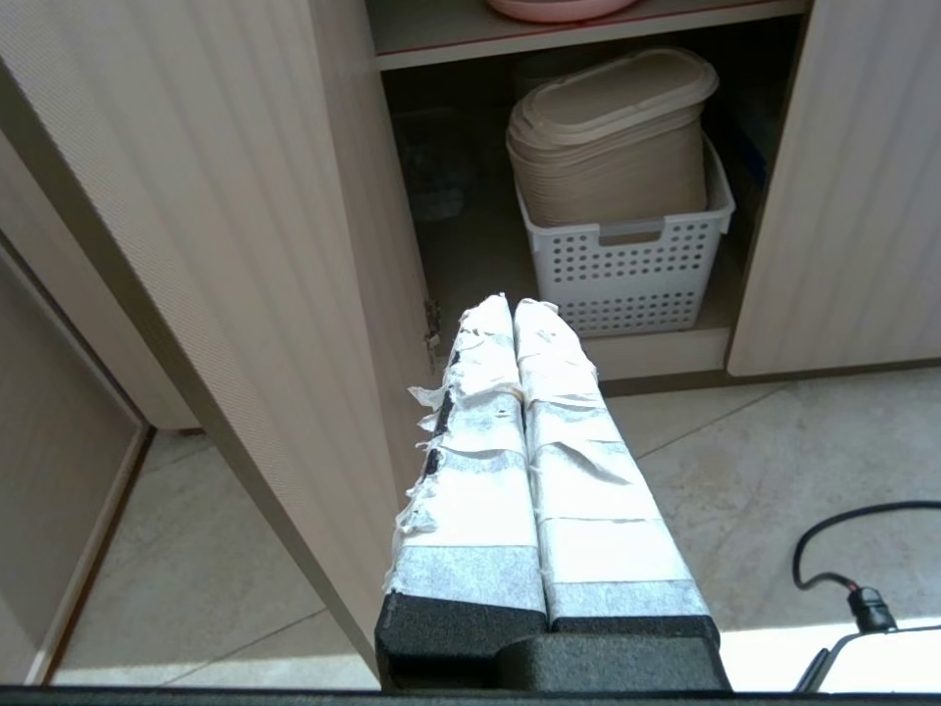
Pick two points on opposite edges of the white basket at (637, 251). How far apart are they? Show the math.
Actual size ~ 24.2 cm
Opposite edges: (538, 281), (728, 224)
Size in pixels = sqrt((728 - 538)**2 + (281 - 224)**2) = 198 px
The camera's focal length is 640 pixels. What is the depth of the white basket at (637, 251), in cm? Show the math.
Depth = focal length * actual size / size in pixels = 640 * 24.2 / 198 = 78.2 cm
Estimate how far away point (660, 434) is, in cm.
87.7
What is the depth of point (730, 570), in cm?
73.9
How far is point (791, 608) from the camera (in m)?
0.700
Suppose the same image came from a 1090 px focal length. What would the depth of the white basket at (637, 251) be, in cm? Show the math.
Depth = focal length * actual size / size in pixels = 1090 * 24.2 / 198 = 133.2 cm
